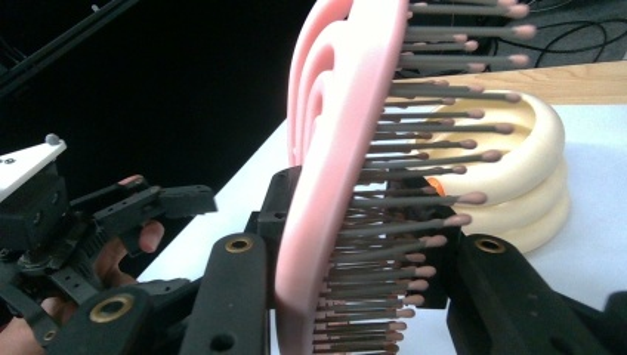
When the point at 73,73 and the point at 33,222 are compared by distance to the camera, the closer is the point at 33,222.
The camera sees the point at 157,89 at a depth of 104 cm.
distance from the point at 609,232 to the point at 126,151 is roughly 112 cm
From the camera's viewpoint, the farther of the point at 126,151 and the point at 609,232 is the point at 126,151.
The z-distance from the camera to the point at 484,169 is 20 cm.
